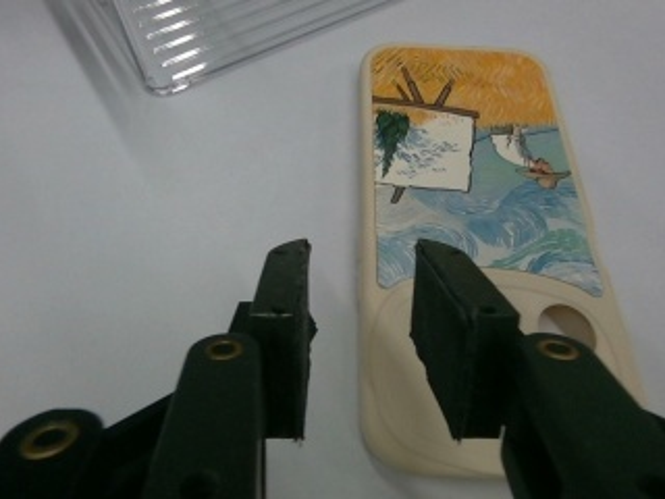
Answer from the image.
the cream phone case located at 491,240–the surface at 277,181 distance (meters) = 0.081
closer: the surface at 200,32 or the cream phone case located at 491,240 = cream phone case located at 491,240
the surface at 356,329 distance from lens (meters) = 0.149
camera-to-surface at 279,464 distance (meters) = 0.129
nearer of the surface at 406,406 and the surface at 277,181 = surface at 406,406
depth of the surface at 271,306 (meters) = 0.076
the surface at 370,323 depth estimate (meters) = 0.142
